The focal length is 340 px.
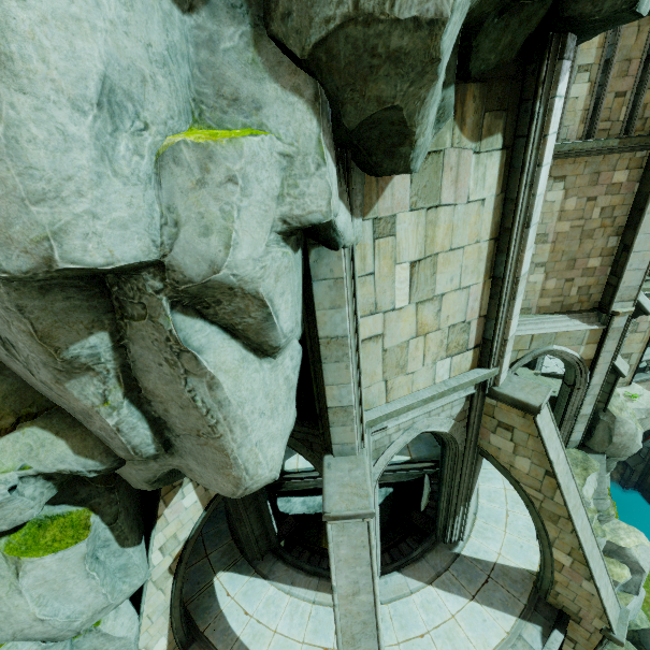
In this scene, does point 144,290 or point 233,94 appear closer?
point 233,94

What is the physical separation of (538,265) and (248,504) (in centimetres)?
1158

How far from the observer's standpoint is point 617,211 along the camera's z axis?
33.0ft

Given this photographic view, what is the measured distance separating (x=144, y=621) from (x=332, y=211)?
34.9 feet

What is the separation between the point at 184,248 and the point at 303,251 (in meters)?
2.04

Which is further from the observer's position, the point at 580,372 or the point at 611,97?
the point at 580,372

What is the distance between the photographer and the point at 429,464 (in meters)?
14.2

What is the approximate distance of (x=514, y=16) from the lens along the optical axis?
420 cm

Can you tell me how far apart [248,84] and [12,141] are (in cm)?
178

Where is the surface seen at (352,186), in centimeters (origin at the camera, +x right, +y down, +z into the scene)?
(38, -183, 458)

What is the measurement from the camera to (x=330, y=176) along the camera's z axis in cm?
348

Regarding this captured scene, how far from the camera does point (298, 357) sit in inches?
209

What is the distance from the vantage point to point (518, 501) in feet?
39.9

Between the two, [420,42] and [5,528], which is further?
[5,528]

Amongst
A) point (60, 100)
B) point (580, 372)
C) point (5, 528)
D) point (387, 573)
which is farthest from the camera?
point (580, 372)

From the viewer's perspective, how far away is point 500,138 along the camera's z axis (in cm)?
557

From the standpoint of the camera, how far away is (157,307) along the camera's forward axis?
11.3ft

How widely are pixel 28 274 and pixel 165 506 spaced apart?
724 cm

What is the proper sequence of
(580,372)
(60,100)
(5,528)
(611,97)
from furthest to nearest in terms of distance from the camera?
1. (580,372)
2. (611,97)
3. (5,528)
4. (60,100)

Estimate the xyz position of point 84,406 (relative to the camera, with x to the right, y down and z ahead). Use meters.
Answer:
(-2.99, 1.02, 4.31)

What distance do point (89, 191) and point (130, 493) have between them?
7.11m

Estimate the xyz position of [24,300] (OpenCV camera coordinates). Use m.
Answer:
(-2.73, -0.22, 3.18)

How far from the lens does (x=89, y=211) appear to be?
8.35 feet
